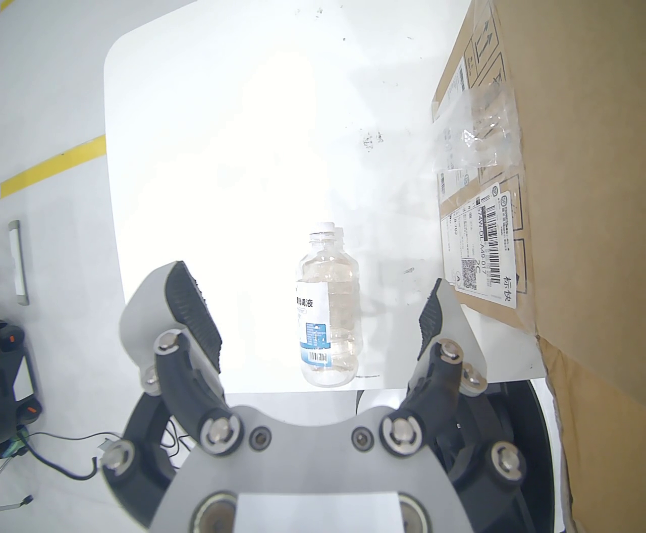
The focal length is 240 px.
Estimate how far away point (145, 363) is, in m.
0.09
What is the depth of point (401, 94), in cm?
28.5
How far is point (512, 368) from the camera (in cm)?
27.7
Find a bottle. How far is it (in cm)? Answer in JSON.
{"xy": [327, 312], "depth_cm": 25.1}
